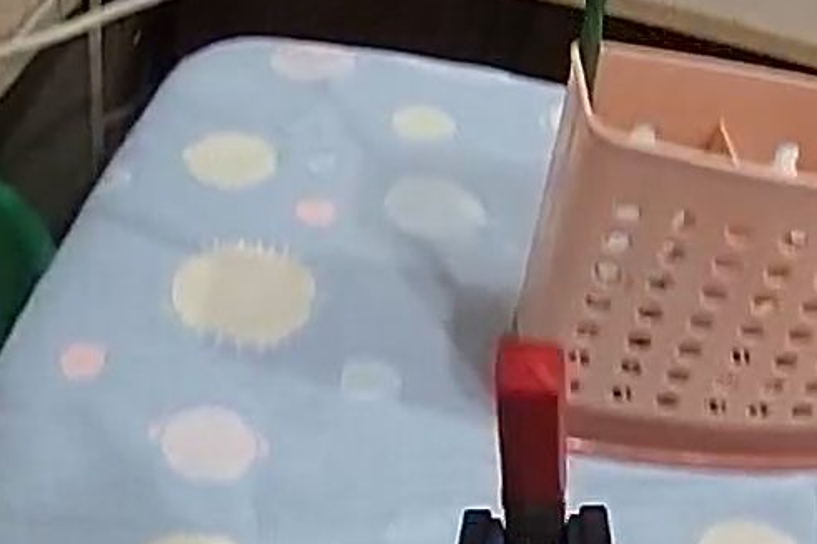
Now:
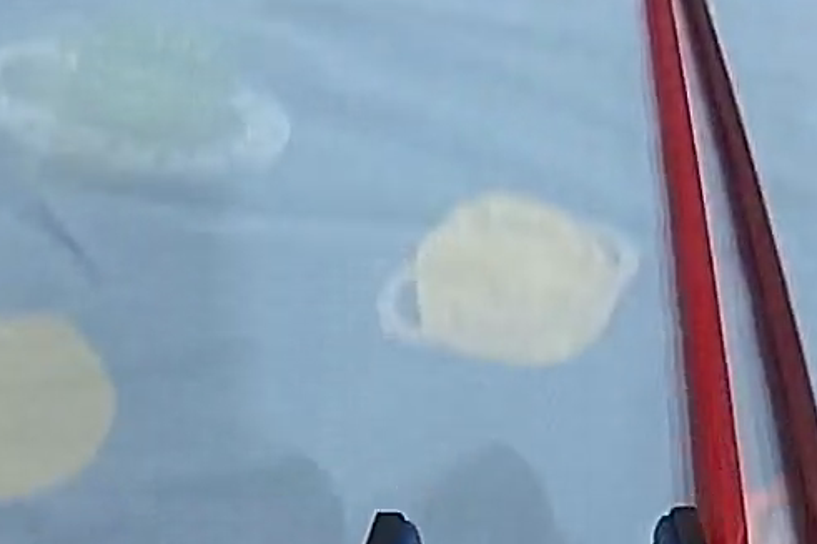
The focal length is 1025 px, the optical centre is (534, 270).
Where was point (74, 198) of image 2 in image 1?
out of view
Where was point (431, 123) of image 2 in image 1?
out of view
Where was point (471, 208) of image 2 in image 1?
out of view
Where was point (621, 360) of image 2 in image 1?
out of view
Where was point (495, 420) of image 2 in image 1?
out of view
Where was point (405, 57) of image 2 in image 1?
out of view
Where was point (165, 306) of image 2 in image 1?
out of view
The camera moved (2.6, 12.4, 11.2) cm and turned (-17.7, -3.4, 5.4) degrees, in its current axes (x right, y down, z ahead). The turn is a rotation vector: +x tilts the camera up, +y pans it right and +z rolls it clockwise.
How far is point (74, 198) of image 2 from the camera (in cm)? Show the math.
Same point in image 1: out of view, so can't triangulate
Depth ~ 17.5 cm
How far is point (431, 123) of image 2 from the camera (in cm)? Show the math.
Same point in image 1: out of view, so can't triangulate
Depth ~ 19.2 cm
